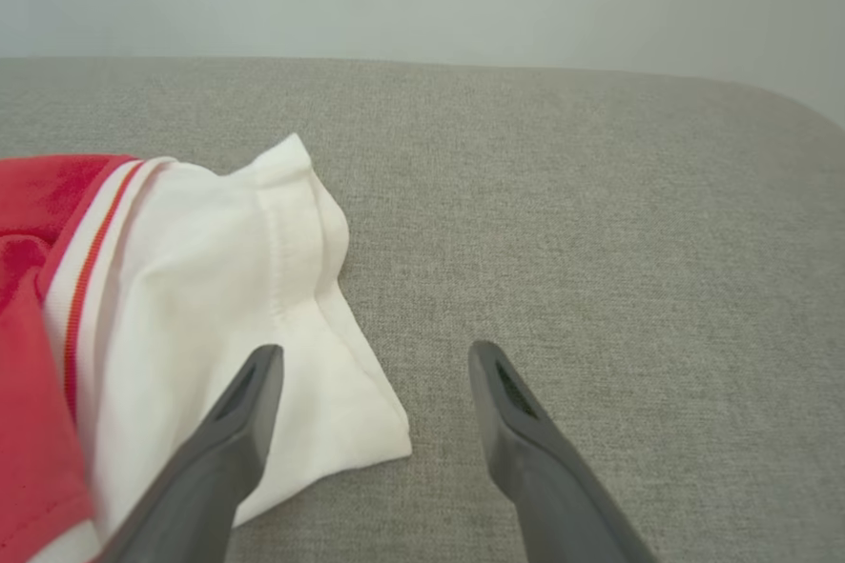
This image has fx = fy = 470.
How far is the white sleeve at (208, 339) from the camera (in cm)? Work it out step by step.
Real size: about 8.0 cm
Endpoints: (78, 363), (352, 314)
Size in pixels = sqrt((352 - 78)^2 + (363 - 314)^2) = 278 px
Distance from the camera = focal length * real size / size in pixels = 470 * 8.0 / 278 = 13.5 cm
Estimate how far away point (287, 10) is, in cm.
41.2
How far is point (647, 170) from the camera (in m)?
0.227
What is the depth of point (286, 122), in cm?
23.9
